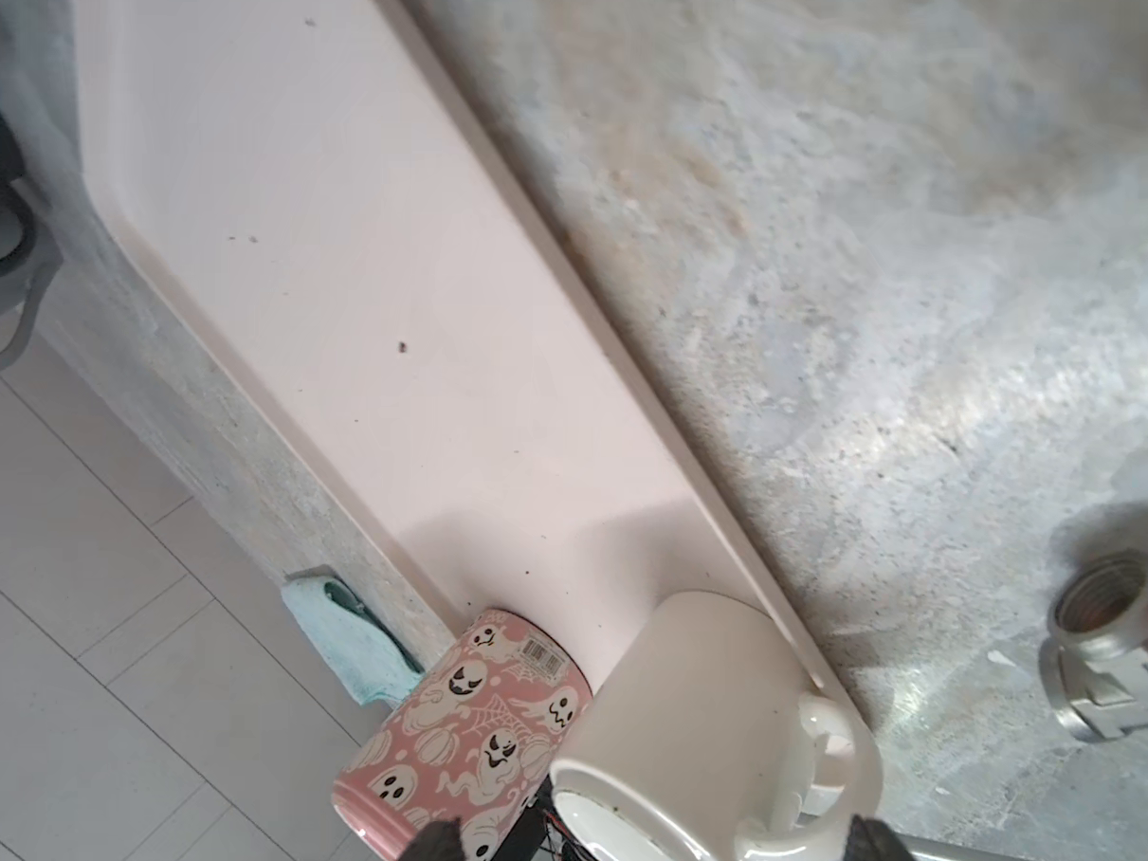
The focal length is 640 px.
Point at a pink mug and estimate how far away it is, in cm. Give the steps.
Pixel: (453, 760)
Endpoints: (405, 699), (528, 798)
Span in pixels = sqrt((528 - 405)^2 + (798 - 699)^2) = 158 px
True span ≈ 7.9 cm
Depth = focal length * true span / span in pixels = 640 * 7.9 / 158 = 32.0 cm
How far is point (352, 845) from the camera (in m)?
0.767
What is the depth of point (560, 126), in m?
0.164
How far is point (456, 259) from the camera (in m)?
0.213
